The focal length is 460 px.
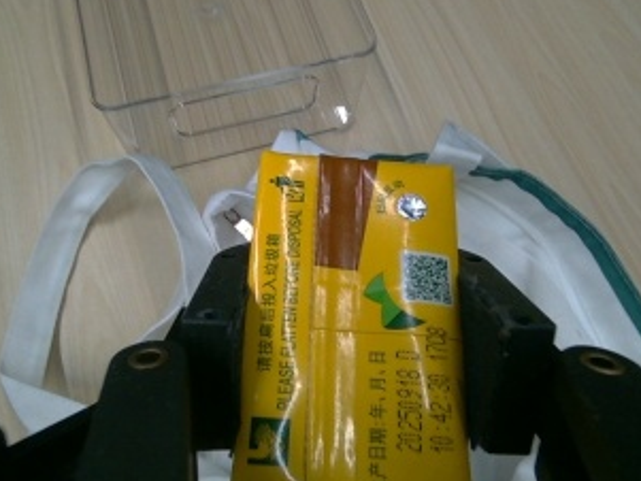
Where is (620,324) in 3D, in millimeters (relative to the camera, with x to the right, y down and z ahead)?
(146, 41, 230)

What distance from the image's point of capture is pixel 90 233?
0.29 m

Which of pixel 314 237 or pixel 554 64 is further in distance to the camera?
pixel 554 64

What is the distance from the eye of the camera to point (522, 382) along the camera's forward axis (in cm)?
6.4

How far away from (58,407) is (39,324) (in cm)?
6.6

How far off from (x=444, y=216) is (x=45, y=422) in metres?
0.22

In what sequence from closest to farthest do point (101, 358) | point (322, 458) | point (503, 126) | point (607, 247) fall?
point (322, 458), point (607, 247), point (101, 358), point (503, 126)

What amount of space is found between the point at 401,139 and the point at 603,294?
159mm

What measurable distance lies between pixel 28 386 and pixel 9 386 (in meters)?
0.01

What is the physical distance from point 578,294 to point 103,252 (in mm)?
273

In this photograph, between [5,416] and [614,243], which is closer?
[5,416]

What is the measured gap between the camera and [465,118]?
1.113 feet

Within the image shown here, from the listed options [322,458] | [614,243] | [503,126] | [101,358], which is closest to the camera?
[322,458]

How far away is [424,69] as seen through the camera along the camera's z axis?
0.35 metres

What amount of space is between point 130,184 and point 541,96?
11.90 inches

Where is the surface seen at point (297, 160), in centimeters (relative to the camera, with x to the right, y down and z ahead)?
(-0.4, -1.4, 8.0)

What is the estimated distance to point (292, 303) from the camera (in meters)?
0.07

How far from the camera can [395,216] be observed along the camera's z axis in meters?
0.08

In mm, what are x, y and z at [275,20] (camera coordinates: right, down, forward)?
(-35, -169, 355)

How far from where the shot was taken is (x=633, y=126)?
0.35m

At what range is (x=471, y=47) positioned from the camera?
36.1 centimetres

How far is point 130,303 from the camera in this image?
10.86 inches

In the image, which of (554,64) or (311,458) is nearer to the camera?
(311,458)
